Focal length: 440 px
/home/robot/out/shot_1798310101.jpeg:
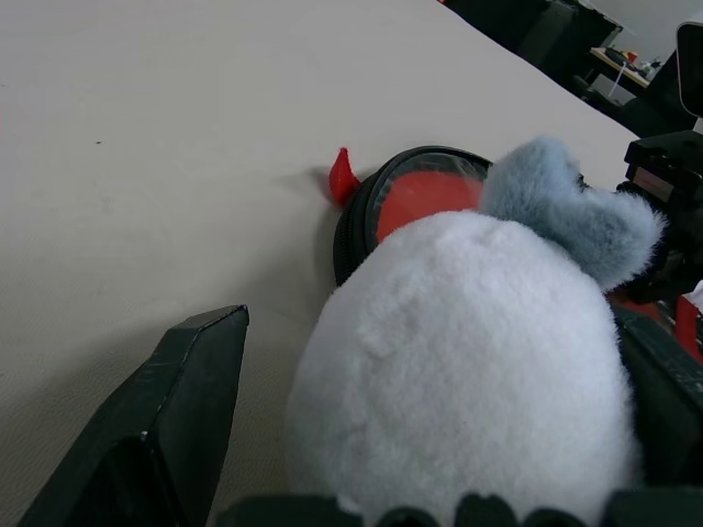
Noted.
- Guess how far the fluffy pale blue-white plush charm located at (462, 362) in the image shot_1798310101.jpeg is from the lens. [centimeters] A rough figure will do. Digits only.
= 6
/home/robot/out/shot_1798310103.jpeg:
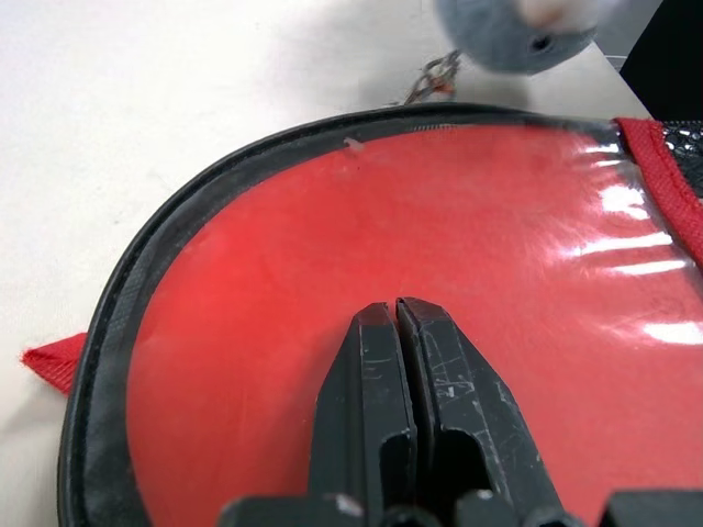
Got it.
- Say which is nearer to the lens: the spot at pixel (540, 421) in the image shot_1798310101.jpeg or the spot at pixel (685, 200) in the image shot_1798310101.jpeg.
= spot at pixel (540, 421) in the image shot_1798310101.jpeg
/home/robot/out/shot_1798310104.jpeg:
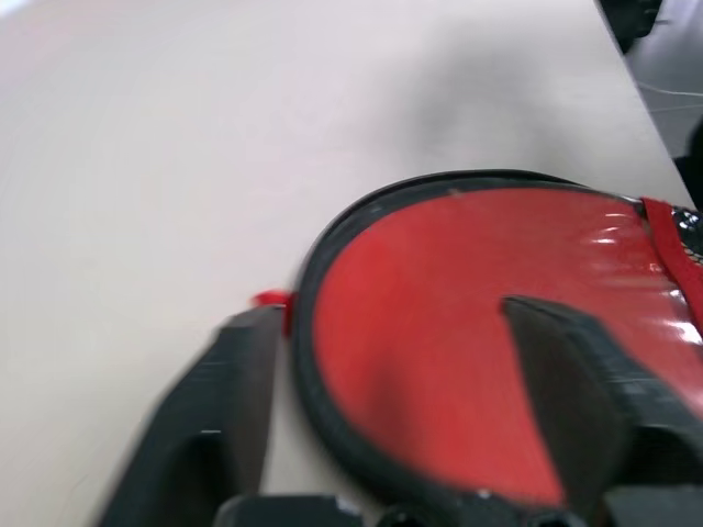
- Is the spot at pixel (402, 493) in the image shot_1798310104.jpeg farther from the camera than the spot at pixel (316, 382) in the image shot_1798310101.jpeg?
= yes
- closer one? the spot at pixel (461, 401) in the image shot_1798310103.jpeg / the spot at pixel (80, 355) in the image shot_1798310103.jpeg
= spot at pixel (461, 401) in the image shot_1798310103.jpeg
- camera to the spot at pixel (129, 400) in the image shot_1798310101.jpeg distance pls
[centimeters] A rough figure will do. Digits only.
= 6
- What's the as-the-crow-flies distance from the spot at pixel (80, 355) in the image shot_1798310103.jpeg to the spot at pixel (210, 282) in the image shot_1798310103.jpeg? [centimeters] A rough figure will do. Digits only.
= 3
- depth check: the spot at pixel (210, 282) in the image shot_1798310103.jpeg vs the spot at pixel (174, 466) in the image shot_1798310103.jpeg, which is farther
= spot at pixel (210, 282) in the image shot_1798310103.jpeg
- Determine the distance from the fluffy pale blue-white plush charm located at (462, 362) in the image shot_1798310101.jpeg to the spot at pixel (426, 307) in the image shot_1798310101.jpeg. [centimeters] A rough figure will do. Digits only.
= 1
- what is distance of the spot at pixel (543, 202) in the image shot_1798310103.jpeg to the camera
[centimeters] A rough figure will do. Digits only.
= 13
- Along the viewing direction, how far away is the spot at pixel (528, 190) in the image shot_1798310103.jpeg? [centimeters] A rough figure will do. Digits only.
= 14
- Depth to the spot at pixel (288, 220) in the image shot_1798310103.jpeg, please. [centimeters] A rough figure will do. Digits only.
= 13
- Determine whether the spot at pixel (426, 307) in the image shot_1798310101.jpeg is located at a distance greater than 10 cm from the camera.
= no
